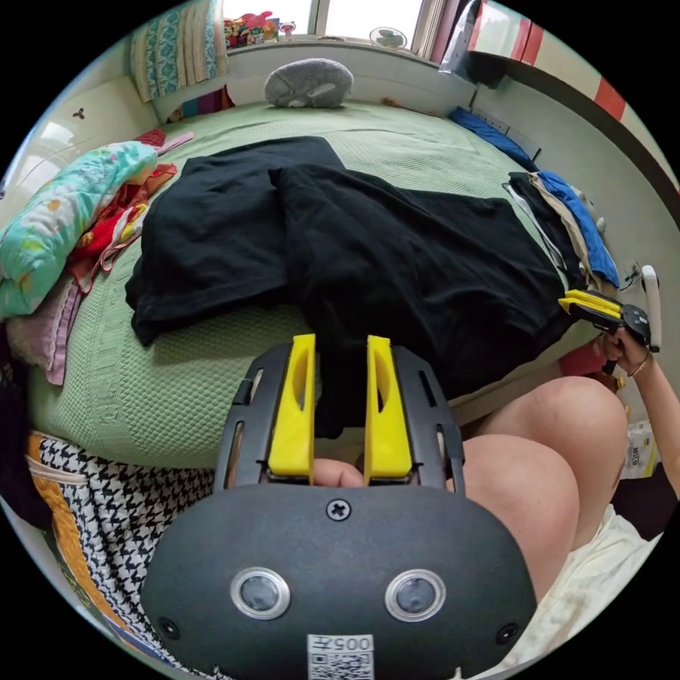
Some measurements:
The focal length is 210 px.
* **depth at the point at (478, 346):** 26 centimeters
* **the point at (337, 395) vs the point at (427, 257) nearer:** The point at (337, 395)
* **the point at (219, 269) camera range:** 21 centimeters
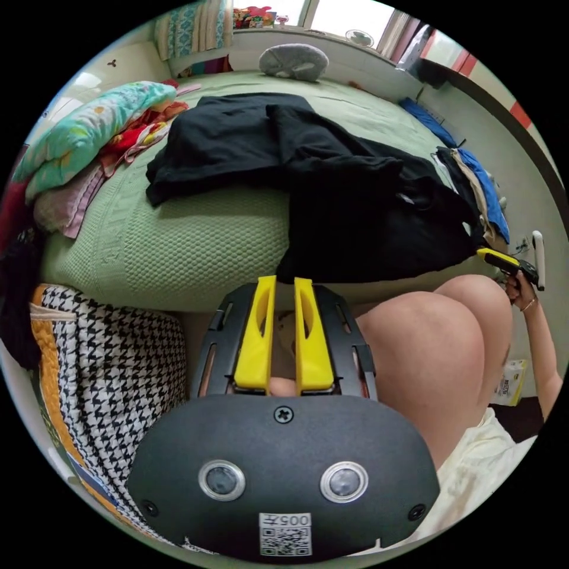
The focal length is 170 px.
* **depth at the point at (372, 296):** 34 centimeters
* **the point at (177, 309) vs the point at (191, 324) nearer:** The point at (177, 309)
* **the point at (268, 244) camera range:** 24 centimeters
